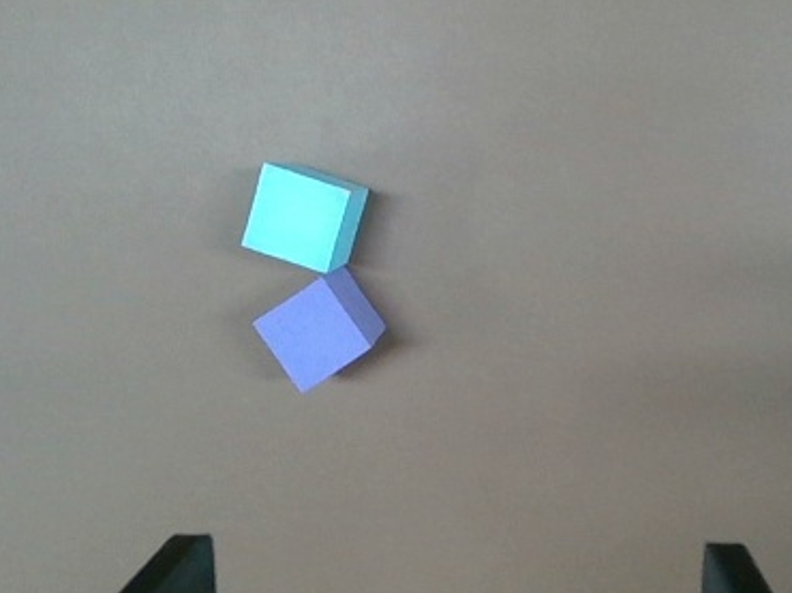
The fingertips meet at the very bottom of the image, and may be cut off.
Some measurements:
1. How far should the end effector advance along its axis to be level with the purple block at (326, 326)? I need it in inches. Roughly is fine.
16 inches
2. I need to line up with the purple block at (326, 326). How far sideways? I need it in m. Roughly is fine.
0.12 meters left
